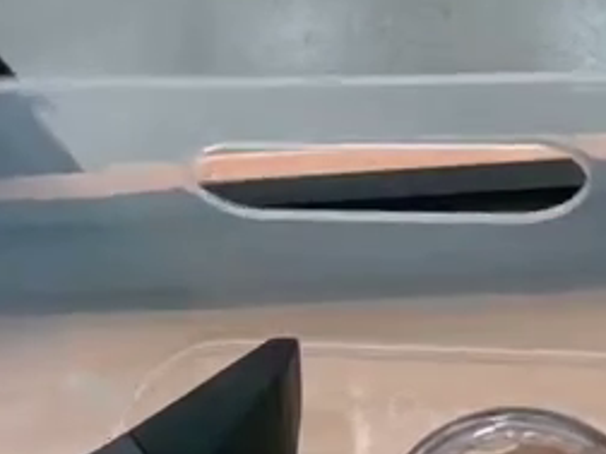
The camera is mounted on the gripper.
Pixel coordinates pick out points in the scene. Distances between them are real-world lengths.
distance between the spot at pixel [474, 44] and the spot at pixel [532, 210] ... 115 cm.
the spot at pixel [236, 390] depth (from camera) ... 9 cm.
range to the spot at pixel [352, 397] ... 17 cm.
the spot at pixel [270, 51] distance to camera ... 133 cm.
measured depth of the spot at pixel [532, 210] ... 17 cm.
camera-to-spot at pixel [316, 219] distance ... 18 cm.
